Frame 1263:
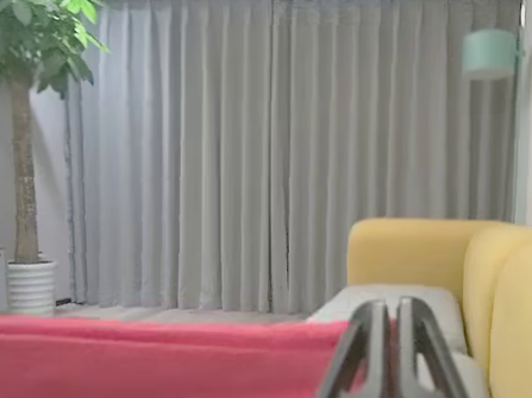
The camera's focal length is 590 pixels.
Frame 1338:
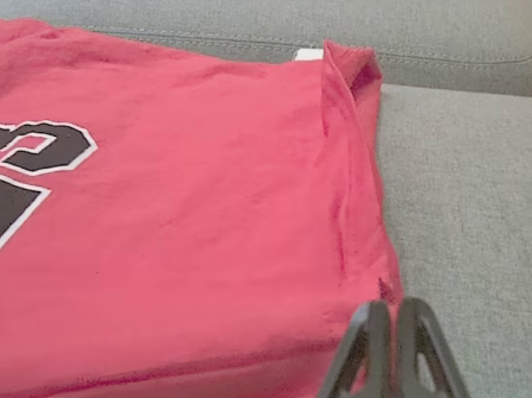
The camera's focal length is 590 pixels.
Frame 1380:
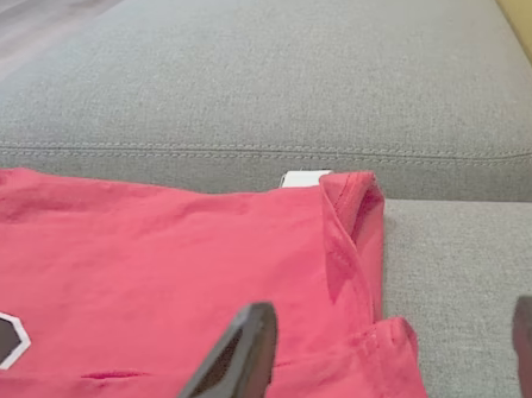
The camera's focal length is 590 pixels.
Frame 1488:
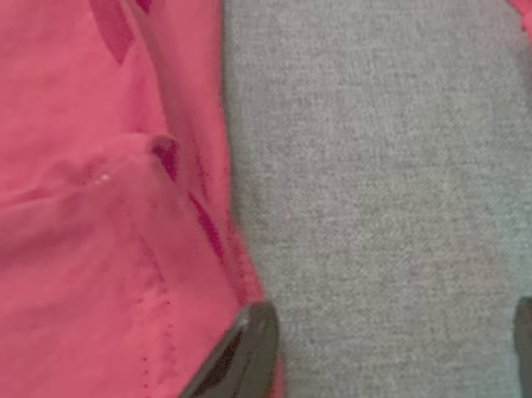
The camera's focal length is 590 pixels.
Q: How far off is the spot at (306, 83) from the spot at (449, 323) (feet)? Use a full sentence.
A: As the crow flies, the spot at (449, 323) to the spot at (306, 83) is 0.2 ft.
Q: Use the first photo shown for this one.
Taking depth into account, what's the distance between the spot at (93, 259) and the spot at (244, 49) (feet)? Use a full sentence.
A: From the spot at (93, 259) to the spot at (244, 49) it is 5.6 ft.
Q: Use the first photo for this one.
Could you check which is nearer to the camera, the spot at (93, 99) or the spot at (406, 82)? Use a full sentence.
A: Of the spot at (93, 99) and the spot at (406, 82), the shallower in depth is the spot at (406, 82).
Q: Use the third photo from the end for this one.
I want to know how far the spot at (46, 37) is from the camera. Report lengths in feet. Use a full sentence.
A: The distance between the lens and the spot at (46, 37) is 1.2 ft.
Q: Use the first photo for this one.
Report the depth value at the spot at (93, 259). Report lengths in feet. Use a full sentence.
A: The camera depth at the spot at (93, 259) is 13.8 ft.
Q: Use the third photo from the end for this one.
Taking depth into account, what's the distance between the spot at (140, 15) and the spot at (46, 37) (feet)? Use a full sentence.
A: In the real scene, the spot at (140, 15) and the spot at (46, 37) are separated by 0.7 ft, point to point.
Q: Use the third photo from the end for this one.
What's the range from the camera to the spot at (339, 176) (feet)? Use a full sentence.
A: The spot at (339, 176) is at a depth of 0.8 ft.
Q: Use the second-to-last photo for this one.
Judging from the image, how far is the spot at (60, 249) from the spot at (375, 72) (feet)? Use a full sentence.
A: The estimated distance from the spot at (375, 72) to the spot at (60, 249) is 1.1 ft.
